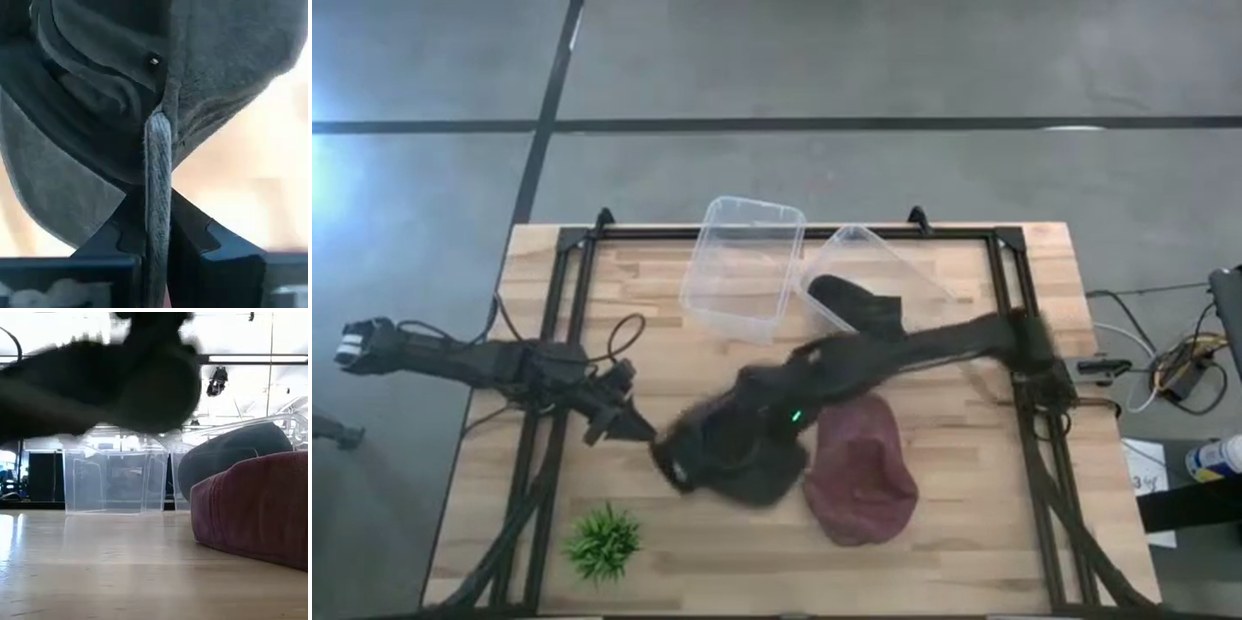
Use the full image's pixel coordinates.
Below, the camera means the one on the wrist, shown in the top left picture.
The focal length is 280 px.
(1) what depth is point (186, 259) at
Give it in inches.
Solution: 2.7 in
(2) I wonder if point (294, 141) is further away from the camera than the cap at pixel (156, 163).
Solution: yes
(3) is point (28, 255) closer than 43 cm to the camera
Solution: yes
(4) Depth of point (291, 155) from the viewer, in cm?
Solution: 24.9 cm
